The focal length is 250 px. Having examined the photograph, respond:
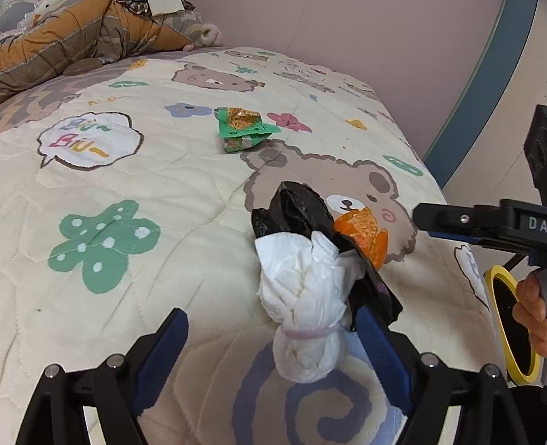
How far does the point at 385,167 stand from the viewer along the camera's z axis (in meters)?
0.380

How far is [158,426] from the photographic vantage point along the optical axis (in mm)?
81

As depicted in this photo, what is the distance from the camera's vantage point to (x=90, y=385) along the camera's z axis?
0.050 m

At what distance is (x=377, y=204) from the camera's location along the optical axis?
0.290m

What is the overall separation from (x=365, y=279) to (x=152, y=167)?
0.739 feet

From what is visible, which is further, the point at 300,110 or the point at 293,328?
the point at 300,110

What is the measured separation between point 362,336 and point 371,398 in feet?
0.217

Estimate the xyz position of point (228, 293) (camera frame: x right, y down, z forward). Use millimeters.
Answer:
(-29, 45, 154)

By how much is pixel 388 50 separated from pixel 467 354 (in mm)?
1706

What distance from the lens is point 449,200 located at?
4.089ft

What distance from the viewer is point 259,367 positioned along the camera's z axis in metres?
0.121

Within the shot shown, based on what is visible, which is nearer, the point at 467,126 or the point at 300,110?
the point at 300,110

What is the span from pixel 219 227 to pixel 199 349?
0.101 m

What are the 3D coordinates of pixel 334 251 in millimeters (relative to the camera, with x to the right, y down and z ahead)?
(33, 15, 129)

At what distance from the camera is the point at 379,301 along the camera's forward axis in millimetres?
121

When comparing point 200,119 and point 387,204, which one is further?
point 200,119

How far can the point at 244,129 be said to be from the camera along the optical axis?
11.10 inches

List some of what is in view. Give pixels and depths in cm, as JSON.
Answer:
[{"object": "bed quilt", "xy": [111, 172], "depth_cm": 21.0}]
